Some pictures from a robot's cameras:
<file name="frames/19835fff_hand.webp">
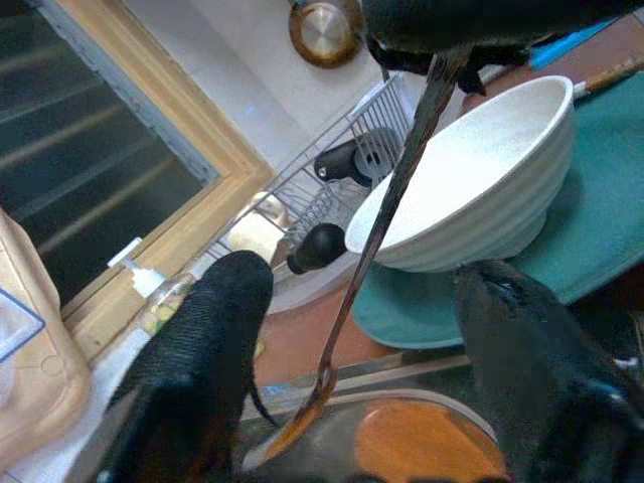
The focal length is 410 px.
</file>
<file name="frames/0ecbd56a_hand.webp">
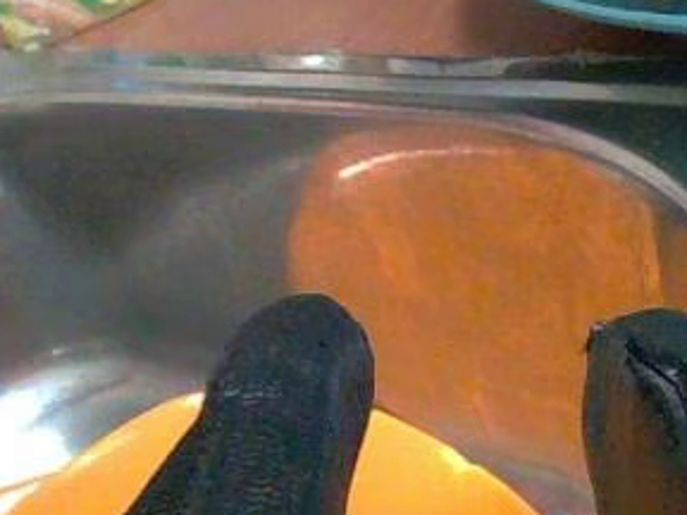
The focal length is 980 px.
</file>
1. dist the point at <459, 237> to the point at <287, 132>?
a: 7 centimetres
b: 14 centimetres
a
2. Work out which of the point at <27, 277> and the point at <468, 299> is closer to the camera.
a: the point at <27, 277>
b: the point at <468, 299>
b
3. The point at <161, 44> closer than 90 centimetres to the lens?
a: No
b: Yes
b
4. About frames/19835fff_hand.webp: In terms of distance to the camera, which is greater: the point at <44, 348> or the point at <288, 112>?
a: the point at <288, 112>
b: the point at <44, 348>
a
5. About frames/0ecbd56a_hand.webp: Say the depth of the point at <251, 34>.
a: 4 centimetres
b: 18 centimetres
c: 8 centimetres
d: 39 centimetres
d
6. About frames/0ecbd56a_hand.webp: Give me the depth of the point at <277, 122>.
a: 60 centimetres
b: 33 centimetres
b
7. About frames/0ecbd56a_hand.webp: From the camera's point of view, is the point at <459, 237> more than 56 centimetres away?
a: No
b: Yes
a
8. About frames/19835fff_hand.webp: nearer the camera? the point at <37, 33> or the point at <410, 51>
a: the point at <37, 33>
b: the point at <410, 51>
b
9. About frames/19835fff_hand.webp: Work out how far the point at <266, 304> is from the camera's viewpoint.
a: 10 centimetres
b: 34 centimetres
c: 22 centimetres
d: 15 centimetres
a
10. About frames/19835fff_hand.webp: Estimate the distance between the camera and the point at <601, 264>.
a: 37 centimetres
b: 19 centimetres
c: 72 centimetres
b
